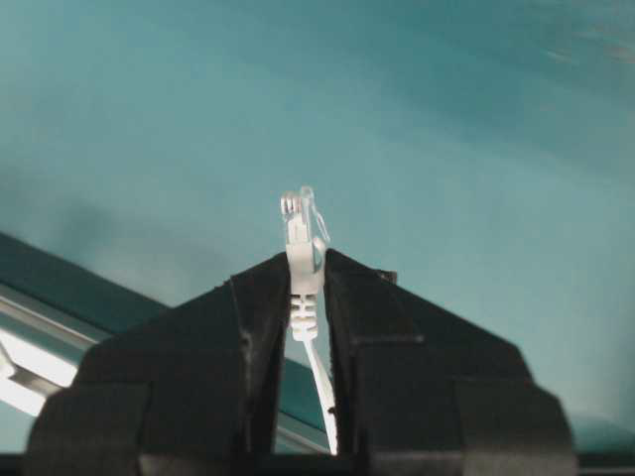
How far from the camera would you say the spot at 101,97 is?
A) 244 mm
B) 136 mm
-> A) 244 mm
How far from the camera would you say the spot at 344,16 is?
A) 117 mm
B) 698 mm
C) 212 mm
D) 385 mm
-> C) 212 mm
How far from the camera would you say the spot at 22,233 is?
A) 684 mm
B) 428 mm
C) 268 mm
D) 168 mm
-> C) 268 mm
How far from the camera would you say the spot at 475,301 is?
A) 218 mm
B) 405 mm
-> A) 218 mm
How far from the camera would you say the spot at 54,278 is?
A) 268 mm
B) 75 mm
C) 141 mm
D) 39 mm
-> A) 268 mm
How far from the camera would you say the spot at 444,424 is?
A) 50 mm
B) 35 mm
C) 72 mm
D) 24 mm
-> C) 72 mm
